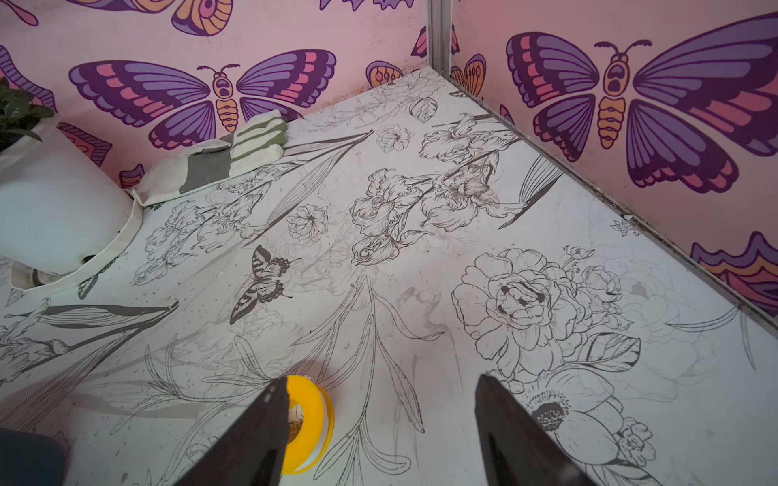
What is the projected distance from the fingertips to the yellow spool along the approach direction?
4.4 centimeters
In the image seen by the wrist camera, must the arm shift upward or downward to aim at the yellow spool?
down
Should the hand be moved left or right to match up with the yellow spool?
left
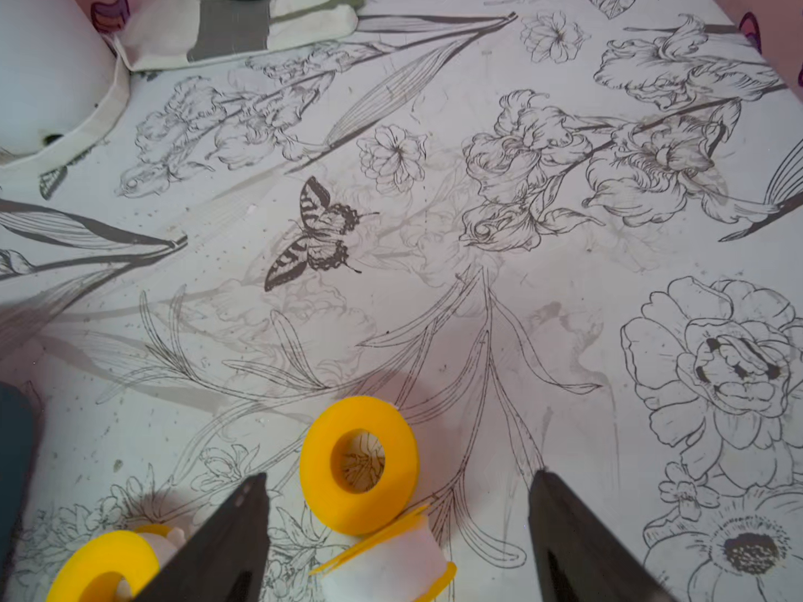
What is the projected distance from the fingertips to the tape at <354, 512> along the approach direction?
4.8 centimeters
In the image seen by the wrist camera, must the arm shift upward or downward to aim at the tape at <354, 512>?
down
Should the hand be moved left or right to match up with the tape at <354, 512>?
left
